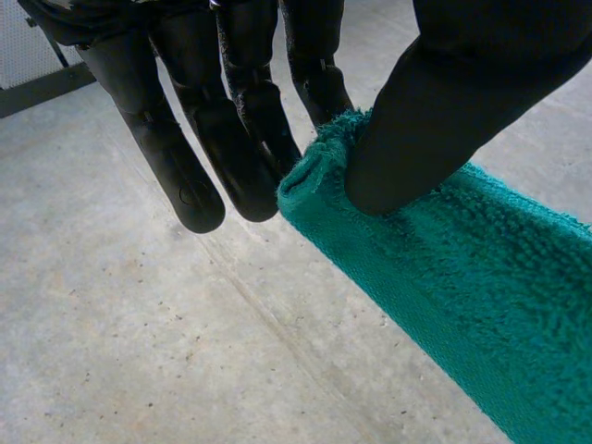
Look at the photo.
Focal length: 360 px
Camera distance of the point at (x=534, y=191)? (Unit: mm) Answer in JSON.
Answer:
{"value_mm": 974}
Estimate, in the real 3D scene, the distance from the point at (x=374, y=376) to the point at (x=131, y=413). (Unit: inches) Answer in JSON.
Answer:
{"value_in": 18.1}
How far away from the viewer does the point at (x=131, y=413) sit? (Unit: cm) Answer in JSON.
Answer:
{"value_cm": 66.3}
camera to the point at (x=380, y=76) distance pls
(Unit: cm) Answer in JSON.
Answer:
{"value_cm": 125.6}
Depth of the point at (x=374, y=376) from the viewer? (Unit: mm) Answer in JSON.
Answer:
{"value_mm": 705}
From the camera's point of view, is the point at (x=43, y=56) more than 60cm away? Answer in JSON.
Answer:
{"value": true}
